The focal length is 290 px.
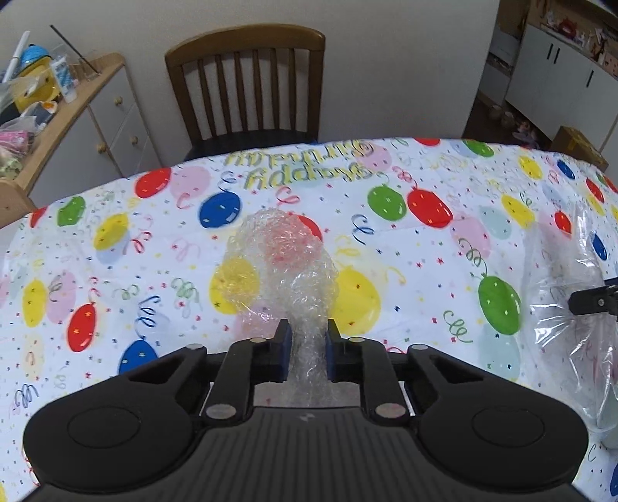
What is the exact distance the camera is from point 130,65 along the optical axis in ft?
1.966

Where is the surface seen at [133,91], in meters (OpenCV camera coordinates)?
(-0.530, -0.510, 0.664)

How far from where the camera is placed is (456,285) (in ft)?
0.658

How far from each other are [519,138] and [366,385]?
2.561 m

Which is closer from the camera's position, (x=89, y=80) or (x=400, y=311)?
(x=400, y=311)

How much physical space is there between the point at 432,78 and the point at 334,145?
0.922 meters

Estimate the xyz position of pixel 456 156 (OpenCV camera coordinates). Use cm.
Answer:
(17.5, -11.7, 29.0)

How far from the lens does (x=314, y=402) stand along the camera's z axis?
0.415ft

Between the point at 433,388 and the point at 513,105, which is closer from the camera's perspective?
the point at 433,388

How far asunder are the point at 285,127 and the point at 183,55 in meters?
0.411

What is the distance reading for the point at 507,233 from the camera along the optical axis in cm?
23.0

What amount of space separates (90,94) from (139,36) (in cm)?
29.1

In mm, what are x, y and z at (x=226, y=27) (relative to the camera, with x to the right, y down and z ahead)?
(-228, -655, 606)

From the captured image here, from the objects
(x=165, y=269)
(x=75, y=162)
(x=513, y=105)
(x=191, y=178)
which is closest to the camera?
(x=165, y=269)

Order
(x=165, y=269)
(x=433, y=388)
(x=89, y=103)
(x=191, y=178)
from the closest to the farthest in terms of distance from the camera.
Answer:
(x=433, y=388) → (x=165, y=269) → (x=191, y=178) → (x=89, y=103)

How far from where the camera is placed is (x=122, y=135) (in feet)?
1.959

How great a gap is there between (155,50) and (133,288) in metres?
0.799

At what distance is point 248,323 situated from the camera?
0.184 m

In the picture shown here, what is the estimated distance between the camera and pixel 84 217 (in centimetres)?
24.2

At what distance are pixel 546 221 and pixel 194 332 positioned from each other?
1.193 ft

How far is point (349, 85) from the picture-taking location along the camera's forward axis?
860 millimetres

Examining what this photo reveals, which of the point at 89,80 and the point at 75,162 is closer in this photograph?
the point at 75,162

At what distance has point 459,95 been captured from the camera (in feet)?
3.115
